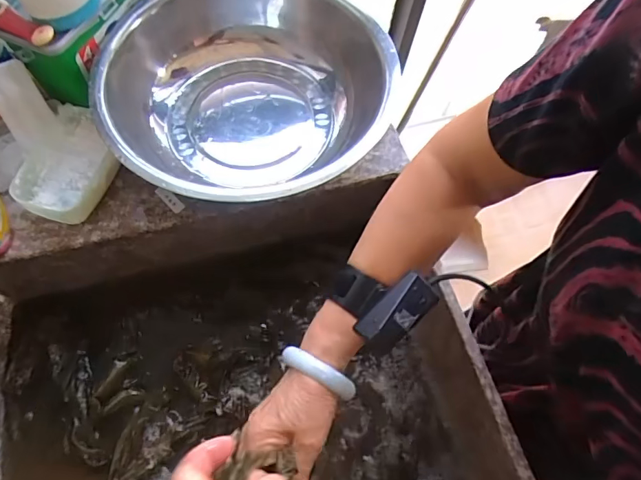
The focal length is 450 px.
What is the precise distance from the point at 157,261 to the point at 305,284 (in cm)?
21.9

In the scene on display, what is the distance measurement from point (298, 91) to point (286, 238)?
0.727ft

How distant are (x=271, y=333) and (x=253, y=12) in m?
0.457

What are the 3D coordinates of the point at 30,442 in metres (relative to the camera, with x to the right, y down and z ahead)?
(-0.365, 0.255, 0.552)

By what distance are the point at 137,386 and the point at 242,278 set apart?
20.2 centimetres

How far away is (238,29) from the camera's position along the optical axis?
0.608 metres

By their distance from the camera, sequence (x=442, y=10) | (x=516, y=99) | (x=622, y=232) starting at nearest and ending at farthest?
1. (x=622, y=232)
2. (x=516, y=99)
3. (x=442, y=10)

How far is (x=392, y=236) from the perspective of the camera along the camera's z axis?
1.318ft

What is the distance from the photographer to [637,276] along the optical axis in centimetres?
24.3

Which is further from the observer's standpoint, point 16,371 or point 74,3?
point 16,371

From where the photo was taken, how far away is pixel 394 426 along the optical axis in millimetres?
600

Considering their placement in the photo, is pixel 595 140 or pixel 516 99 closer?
pixel 595 140

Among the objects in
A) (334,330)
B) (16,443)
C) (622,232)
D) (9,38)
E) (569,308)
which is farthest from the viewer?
(16,443)

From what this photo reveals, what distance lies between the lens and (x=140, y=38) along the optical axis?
0.514 metres

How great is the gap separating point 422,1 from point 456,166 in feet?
1.907

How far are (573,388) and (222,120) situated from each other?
0.485 metres

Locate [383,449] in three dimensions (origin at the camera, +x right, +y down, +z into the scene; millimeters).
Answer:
(76, 259, 586)

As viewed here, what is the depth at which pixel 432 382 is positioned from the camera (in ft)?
2.083

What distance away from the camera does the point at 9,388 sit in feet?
1.920

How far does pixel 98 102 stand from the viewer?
49.3 centimetres

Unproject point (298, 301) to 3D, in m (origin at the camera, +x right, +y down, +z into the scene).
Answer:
(-0.033, 0.087, 0.649)

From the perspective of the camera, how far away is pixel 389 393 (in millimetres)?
620
